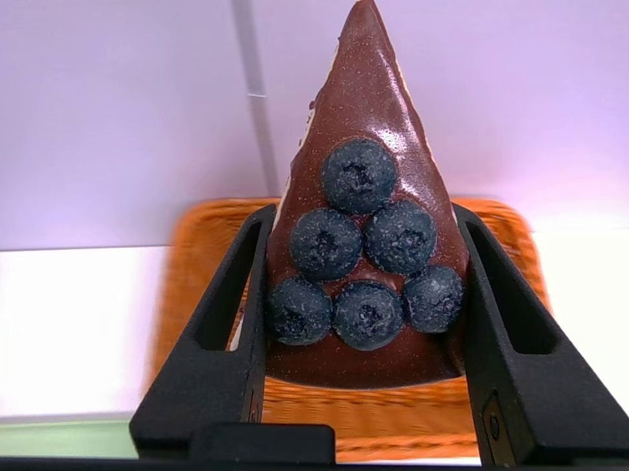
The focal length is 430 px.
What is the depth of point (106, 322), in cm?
41.3
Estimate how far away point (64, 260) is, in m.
0.447
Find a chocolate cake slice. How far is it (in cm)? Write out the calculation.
Position in the image: (367, 254)
Endpoints: (285, 192), (448, 196)
Apparent size = √((448 - 285)² + (196 - 192)²) = 163 px
Real size ≈ 4.0 cm
Distance = focal length · real size / apparent size = 430 · 4.0 / 163 = 10.6 cm
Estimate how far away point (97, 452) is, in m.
0.354
